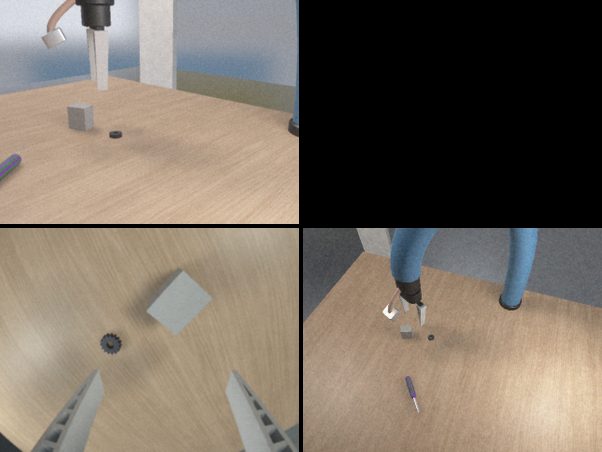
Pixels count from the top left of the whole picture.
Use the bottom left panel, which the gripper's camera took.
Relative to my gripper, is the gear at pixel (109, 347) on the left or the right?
Left

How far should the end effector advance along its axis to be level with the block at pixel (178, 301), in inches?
1.5 in

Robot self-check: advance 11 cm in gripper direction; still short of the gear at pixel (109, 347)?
No

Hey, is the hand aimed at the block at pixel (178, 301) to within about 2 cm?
No

